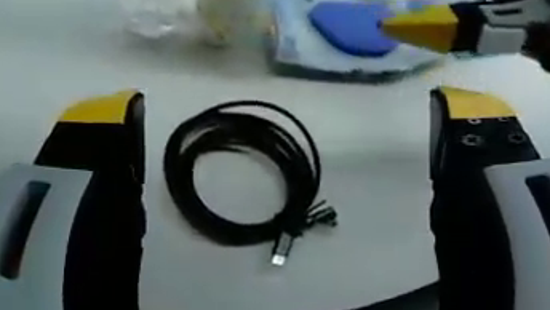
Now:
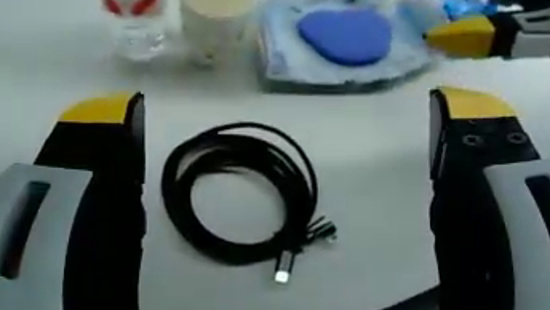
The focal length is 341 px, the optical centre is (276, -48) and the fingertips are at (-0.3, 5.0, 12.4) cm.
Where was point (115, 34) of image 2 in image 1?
[129, 10]
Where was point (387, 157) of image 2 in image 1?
[392, 147]
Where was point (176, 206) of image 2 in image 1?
[178, 182]
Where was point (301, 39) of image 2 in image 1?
[312, 27]
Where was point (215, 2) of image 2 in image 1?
out of view
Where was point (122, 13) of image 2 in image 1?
out of view
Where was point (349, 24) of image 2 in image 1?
[359, 16]
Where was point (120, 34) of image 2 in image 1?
[134, 10]
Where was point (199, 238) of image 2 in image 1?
[198, 217]
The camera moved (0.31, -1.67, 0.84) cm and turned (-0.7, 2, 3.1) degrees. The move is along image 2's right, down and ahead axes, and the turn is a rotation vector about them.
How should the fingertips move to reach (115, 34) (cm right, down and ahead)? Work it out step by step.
In image 1: (129, 10)
Lens distortion: too large to triangulate
Estimated depth ≈ 25.1 cm
Right of the camera ≈ -13.1 cm
Down from the camera ≈ 6.7 cm
Offset = (right, down, depth) - fingertips = (-13.1, 6.7, 25.1) - (-0.3, 5.0, 12.4) = (-12.8, 1.7, 12.7) cm
Between the fingers? no
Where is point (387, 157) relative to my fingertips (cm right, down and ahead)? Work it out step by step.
In image 1: (392, 147)
Lens distortion: too large to triangulate
Estimated depth ≈ 24.7 cm
Right of the camera ≈ 9.8 cm
Down from the camera ≈ 17.9 cm
Offset = (right, down, depth) - fingertips = (9.8, 17.9, 24.7) - (-0.3, 5.0, 12.4) = (10.1, 12.9, 12.3) cm
Between the fingers? no
